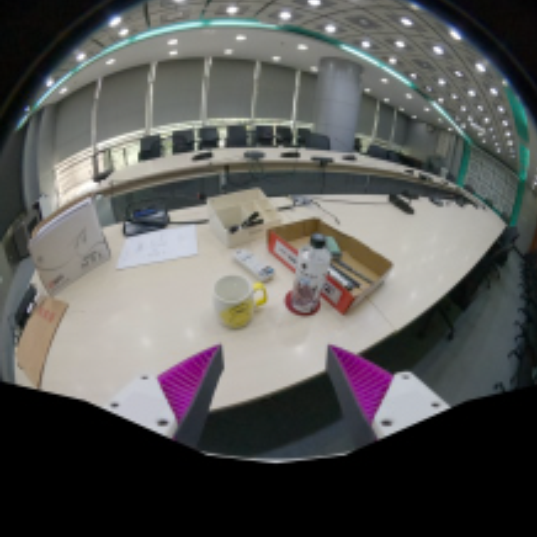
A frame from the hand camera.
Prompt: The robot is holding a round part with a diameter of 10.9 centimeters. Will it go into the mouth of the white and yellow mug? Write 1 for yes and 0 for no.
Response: 0

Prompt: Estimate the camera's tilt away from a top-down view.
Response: 50 degrees

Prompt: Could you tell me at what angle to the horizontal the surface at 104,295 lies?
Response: 0 degrees

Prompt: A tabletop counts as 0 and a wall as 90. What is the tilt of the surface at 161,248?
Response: 0 degrees

